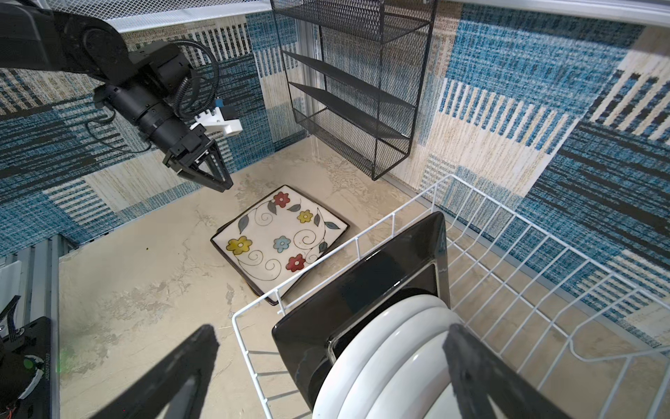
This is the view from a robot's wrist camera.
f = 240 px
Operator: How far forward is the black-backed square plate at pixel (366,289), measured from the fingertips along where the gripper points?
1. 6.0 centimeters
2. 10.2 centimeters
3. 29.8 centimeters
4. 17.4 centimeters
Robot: 2
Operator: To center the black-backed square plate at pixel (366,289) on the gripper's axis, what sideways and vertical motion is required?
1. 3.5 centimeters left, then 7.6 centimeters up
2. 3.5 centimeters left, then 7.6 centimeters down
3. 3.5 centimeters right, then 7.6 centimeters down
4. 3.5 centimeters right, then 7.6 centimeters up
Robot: 3
